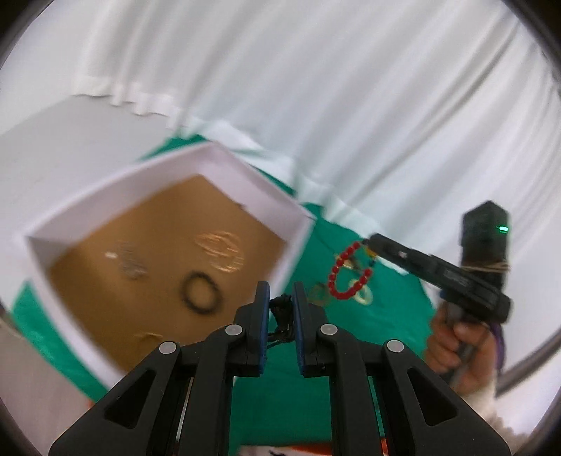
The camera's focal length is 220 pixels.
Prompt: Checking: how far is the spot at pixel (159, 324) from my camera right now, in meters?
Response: 0.263 meters

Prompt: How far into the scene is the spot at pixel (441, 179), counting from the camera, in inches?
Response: 23.4 inches

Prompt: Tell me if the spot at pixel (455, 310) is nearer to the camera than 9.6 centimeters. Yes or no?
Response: No

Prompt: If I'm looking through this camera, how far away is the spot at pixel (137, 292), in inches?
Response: 10.7 inches

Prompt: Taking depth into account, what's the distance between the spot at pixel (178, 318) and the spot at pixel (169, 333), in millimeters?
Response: 30 millimeters

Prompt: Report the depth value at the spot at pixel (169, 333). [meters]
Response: 0.264 meters

